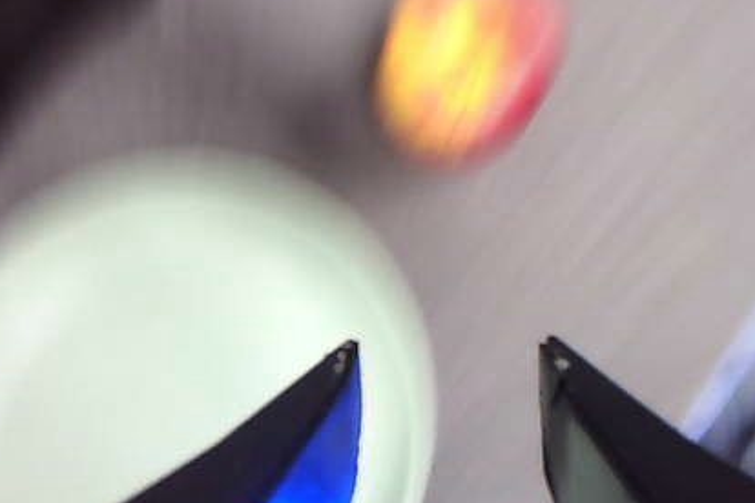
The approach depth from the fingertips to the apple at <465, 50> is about 20.7 cm.
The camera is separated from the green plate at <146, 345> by 34.0 cm.
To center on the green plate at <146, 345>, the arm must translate left.
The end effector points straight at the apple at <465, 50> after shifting 0.5 cm right and 1.5 cm up.
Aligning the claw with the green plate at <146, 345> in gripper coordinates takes 12.5 cm left and 10.4 cm down.
